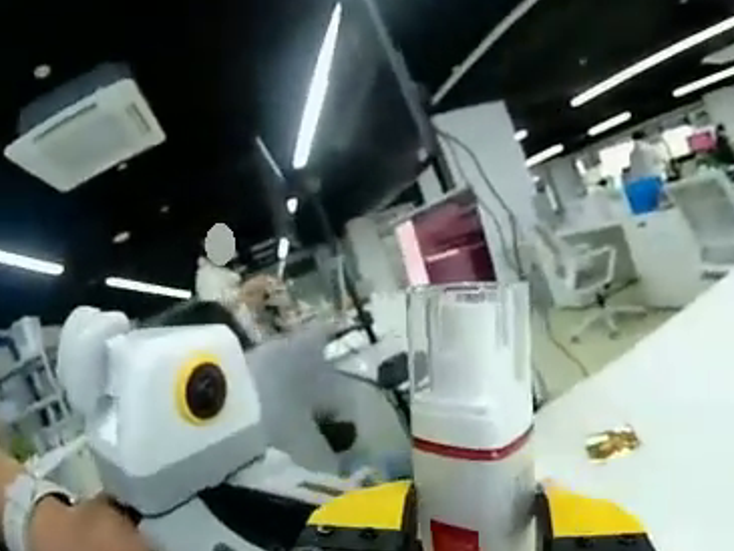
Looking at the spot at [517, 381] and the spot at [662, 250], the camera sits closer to the spot at [517, 381].
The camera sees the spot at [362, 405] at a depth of 71.8 inches.
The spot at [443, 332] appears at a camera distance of 3.7 inches.
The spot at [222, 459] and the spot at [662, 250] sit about 111.0 inches from each other.
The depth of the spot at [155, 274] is 181.1 inches.
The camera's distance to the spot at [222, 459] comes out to 6.1 inches.
